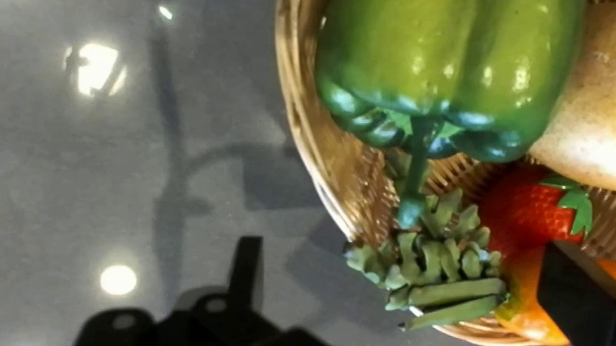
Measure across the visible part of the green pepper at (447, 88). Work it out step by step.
Physical size ≈ 7.3 cm
Edge pixels: (317, 88), (562, 88)
Size in the image = 562 - 317 = 245 px
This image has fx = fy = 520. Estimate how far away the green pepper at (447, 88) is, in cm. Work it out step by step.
Distance from the camera = focal length * physical size / size in the image = 520 * 7.3 / 245 = 15.5 cm
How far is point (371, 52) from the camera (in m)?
0.148
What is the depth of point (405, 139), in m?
0.184
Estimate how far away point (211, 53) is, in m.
0.213
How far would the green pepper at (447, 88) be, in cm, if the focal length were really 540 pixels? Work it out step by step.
Distance from the camera = focal length * physical size / size in the image = 540 * 7.3 / 245 = 16.1 cm
